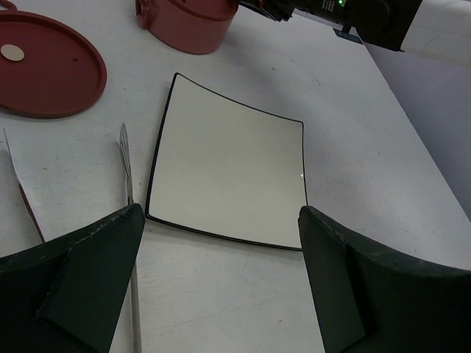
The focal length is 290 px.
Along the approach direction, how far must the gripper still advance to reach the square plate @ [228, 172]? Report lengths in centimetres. 15.9 centimetres
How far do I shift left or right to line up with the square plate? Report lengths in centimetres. 0.2 centimetres to the right
